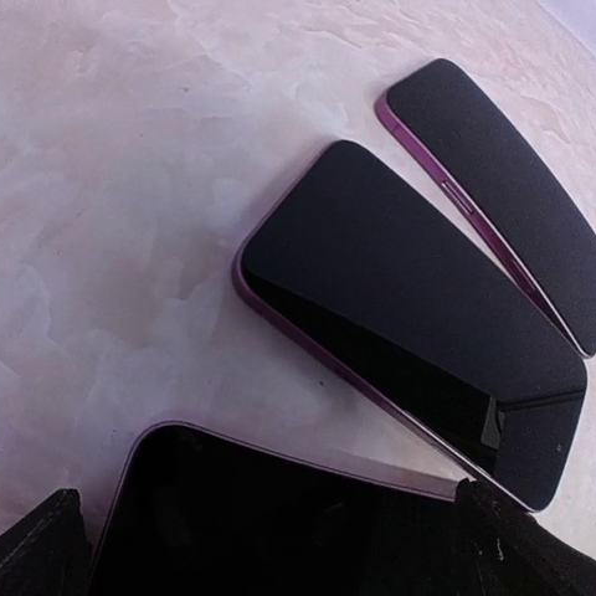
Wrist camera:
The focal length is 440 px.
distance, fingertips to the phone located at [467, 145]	0.158m
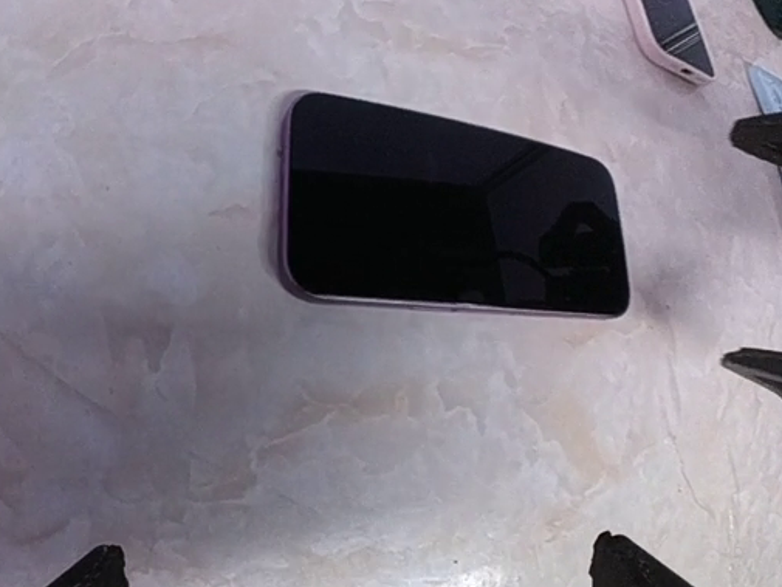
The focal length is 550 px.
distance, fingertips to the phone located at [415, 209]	0.120m
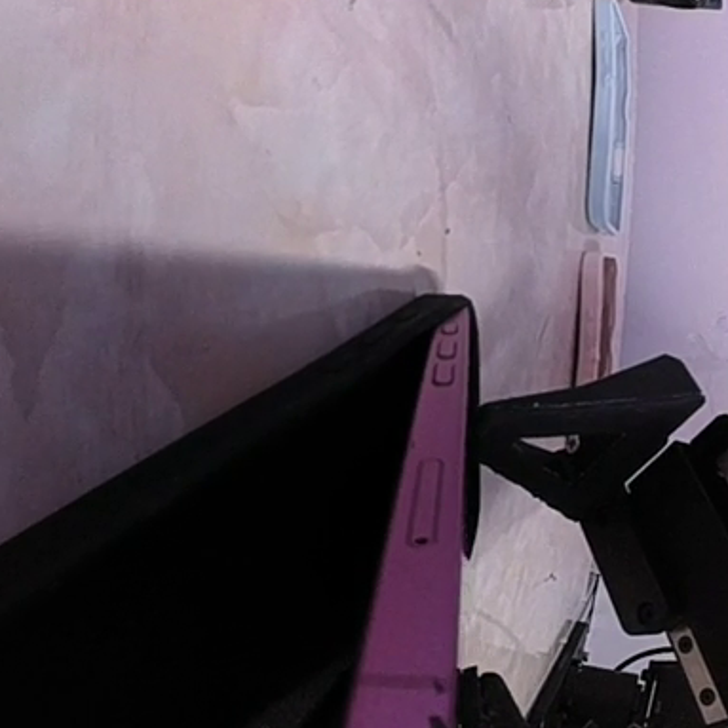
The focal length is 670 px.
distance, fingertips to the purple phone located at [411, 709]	0.036m
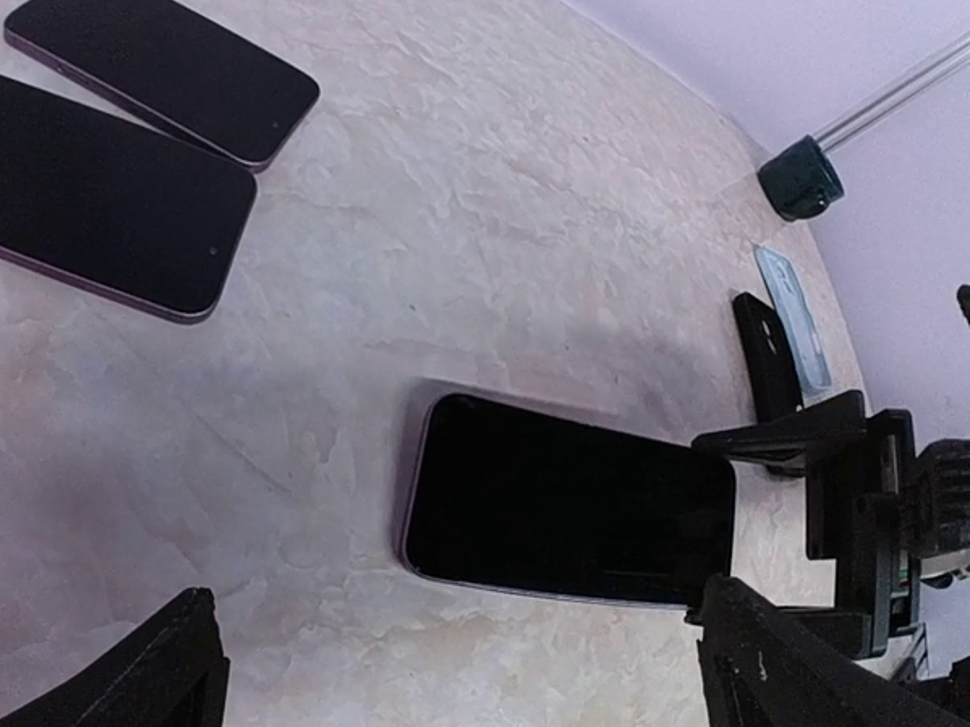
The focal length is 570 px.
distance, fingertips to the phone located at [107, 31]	0.259m
